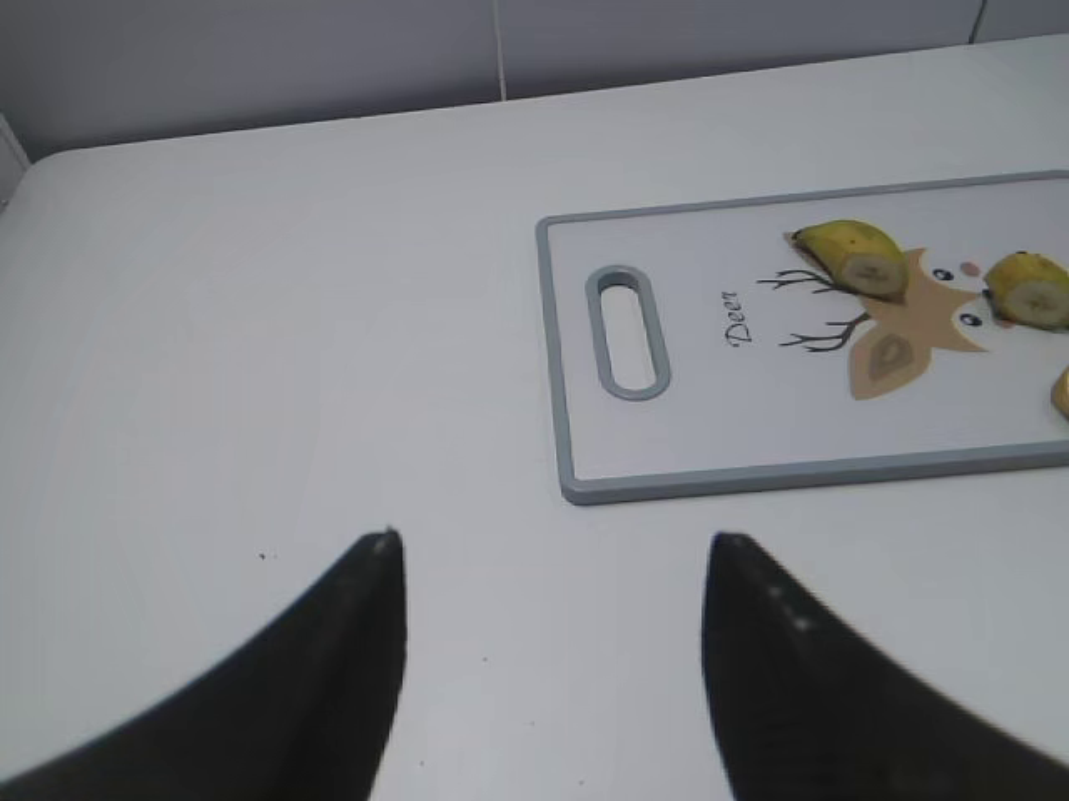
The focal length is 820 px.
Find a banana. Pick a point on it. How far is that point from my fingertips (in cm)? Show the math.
Where the fingertips would meet: pixel (554, 598), depth ≈ 12.0 cm
Banana: pixel (1026, 282), depth ≈ 45.0 cm
Forward = object depth - fingertip depth = 45.0 - 12.0 = 33.0 cm
Right of the fingertips ≈ 26.3 cm
Down from the fingertips ≈ -8.4 cm
Straight-line distance = √(forward² + right² + down²) = √(33.0² + 26.3² + (-8.4)²) = 43.0 cm
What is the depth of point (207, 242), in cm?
58.9
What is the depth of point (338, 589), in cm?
9.8
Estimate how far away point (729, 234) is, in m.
0.54
